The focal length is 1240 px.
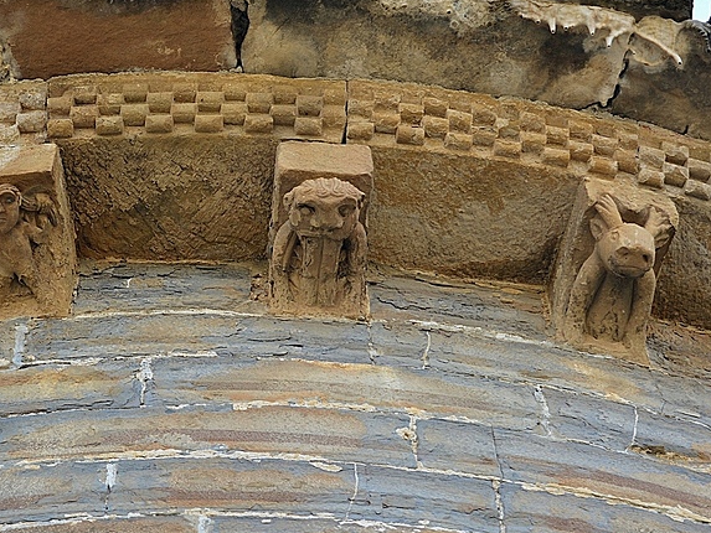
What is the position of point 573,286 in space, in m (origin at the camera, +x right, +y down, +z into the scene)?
(0.68, 0.06, 3.89)

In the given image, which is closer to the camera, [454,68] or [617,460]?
[617,460]

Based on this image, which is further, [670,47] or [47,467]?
[670,47]

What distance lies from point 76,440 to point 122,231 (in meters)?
1.07

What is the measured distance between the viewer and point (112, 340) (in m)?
3.59

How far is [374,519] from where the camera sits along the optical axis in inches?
116

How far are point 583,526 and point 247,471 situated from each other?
832 mm

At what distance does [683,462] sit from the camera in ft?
11.3

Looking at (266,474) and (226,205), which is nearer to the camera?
(266,474)

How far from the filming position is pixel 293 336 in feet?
11.9

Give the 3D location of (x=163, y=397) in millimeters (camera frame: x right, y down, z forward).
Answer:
(-517, 352, 3320)

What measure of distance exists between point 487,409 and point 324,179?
866 mm

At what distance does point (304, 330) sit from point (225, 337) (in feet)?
0.78

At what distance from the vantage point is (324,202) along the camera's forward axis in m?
3.61

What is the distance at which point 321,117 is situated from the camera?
4.06 m

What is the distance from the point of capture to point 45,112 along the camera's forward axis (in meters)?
4.01

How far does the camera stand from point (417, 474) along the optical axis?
3.12 m

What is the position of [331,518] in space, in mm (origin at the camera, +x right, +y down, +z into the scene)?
(-56, 596, 2938)

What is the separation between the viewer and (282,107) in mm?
4043

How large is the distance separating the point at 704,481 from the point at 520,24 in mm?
1601

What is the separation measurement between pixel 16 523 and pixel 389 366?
1.16 metres
